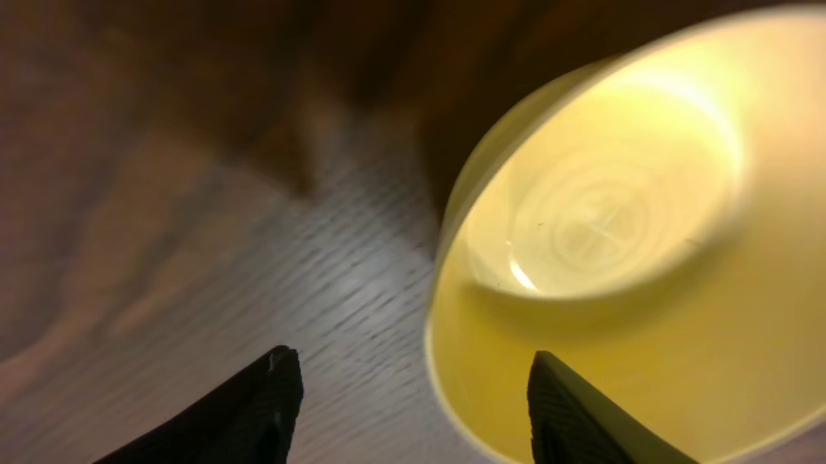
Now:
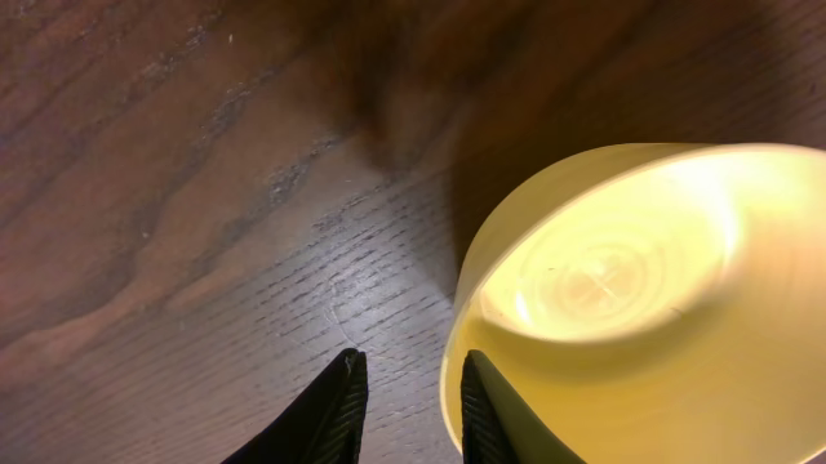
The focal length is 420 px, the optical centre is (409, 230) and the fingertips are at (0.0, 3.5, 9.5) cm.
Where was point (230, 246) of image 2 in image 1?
[162, 264]
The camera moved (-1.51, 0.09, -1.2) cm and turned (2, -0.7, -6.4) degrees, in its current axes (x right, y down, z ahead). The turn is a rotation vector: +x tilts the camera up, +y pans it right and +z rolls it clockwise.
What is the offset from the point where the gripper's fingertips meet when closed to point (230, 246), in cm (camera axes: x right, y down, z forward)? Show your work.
In image 1: (162, 264)
Lens distortion: small
With the camera's turn undone = (162, 264) rotated by (-2, 0.7, 6.4) degrees = (165, 251)
Parallax in x = 165 - 230 = -65 px
Pixels from centre = 165 - 409 = -244 px
Depth = (focal length · move right - pixels from centre · move ahead) / parallax = (420 · (-1.51) - (-244) · (-1.2)) / (-65) = (-634.2 - 292.8) / (-65) = -927 / (-65) = 14.3 cm
Right of the camera = (x - centre x) · depth / focal length = (230 - 409) · 14.3 / 420 = -6.1 cm
Down from the camera = (y - centre y) · depth / focal length = (246 - 230) · 14.3 / 420 = 0.5 cm
Offset = (right, down, depth) - fingertips = (-6.1, 0.5, 14.3) - (0.0, 3.5, 9.5) = (-6.1, -3.0, 4.8) cm
Between the fingers? no
